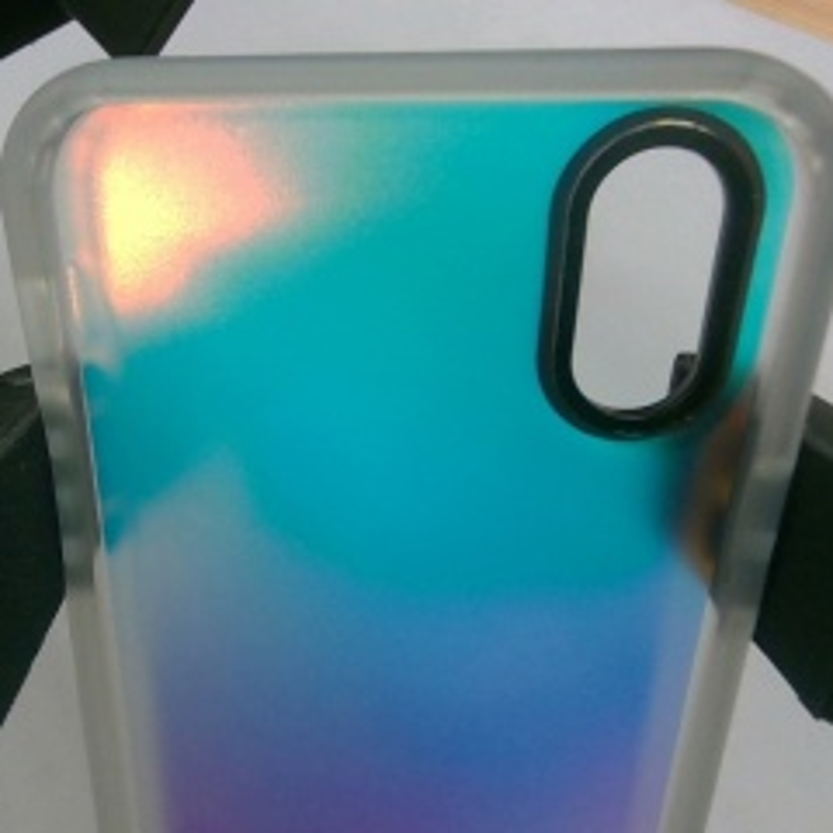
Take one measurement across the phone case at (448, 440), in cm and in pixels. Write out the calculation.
Physical span: about 7.5 cm
Edges: (50, 440), (800, 440)
Apparent span = 800 - 50 = 750 px
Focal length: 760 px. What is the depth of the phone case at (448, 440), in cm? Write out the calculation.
Distance = focal length * physical span / apparent span = 760 * 7.5 / 750 = 7.6 cm
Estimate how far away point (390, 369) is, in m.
0.07
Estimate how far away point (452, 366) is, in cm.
7.4
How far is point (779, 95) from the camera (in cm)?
6.2
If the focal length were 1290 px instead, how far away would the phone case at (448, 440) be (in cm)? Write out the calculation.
Distance = focal length * physical span / apparent span = 1290 * 7.5 / 750 = 12.9 cm
